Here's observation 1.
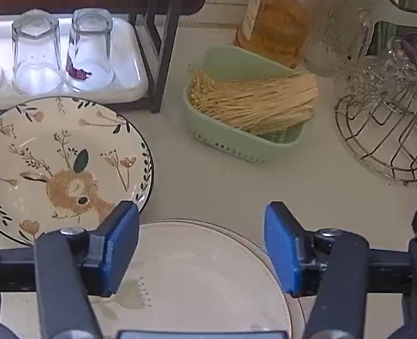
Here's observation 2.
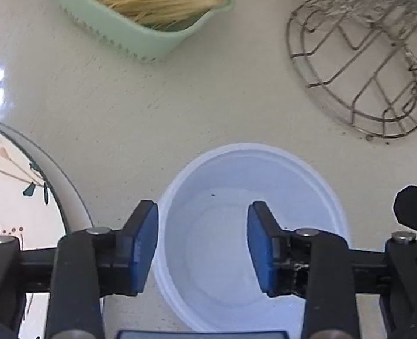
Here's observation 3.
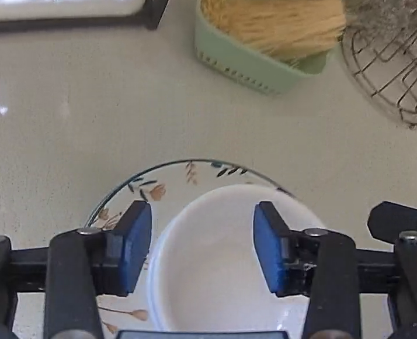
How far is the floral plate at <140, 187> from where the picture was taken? 28.6 cm
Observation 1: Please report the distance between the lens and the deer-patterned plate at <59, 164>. 43.4 cm
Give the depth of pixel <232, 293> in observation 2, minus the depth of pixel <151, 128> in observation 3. -8.1 cm
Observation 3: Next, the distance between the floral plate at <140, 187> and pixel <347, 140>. 25.6 cm
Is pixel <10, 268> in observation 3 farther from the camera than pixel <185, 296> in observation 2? no
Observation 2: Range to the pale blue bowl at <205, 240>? 29.6 cm
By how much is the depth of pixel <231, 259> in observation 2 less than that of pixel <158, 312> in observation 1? 6.2 cm
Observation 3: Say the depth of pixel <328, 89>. 47.8 cm
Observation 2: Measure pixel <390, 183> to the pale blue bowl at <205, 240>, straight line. 17.8 cm
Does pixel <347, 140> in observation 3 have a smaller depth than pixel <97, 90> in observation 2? no
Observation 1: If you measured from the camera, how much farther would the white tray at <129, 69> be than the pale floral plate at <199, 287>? 14.4 cm
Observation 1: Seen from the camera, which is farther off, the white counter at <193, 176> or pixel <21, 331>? the white counter at <193, 176>
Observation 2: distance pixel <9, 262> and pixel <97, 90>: 24.9 cm
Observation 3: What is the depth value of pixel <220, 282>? 28.6 cm
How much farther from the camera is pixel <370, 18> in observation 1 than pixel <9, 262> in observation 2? 45.5 cm
